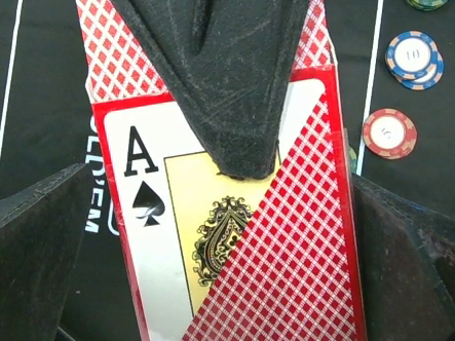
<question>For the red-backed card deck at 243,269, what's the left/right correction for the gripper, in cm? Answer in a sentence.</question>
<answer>To line the gripper up with the red-backed card deck at 243,269, it needs to move 1cm right.</answer>
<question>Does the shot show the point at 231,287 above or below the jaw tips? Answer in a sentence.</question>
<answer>In the shot, the point at 231,287 is below the jaw tips.</answer>
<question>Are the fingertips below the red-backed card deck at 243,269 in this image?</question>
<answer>No.</answer>
